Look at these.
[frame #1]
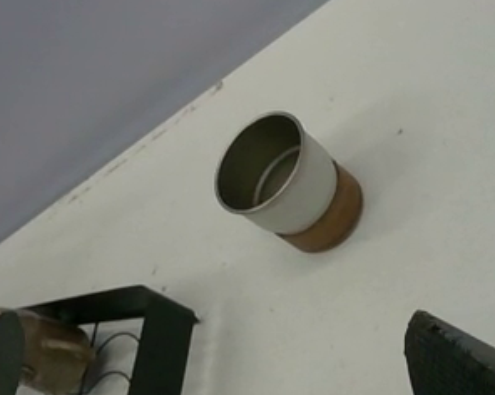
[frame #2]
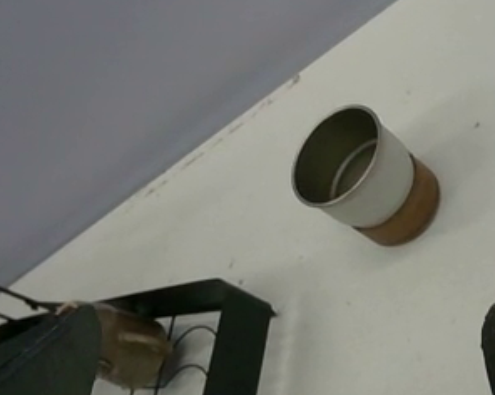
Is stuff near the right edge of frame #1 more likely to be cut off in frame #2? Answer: yes
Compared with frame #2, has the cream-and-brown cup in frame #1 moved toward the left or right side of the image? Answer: left
